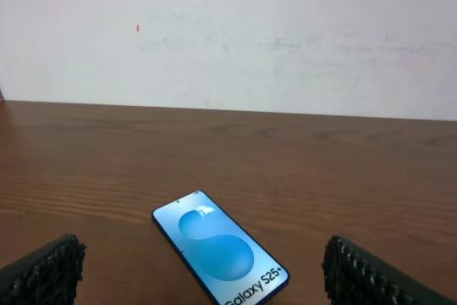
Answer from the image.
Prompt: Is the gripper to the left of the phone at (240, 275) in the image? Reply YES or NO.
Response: YES.

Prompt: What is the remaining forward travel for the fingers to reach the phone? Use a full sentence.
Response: The gripper's remaining advance to be level with the phone is 112 millimeters.

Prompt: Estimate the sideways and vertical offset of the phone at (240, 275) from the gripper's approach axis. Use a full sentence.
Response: Aligning the claw with the phone at (240, 275) in gripper coordinates takes 33 millimeters right and 147 millimeters down.

